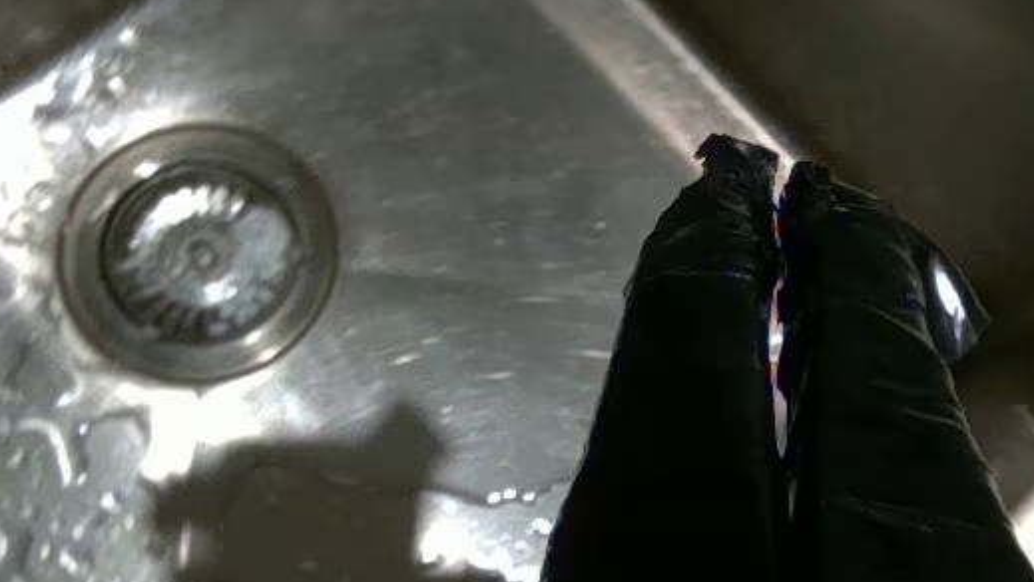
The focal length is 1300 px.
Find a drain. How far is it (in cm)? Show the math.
Location: (200, 230)
Endpoints: (62, 254), (335, 254)
Size in pixels = 335 - 62 = 273 px
True size ~ 11.1 cm
Distance = focal length * true size / size in pixels = 1300 * 11.1 / 273 = 52.9 cm
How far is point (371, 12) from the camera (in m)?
0.59
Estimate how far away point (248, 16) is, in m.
0.57
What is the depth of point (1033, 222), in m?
0.50
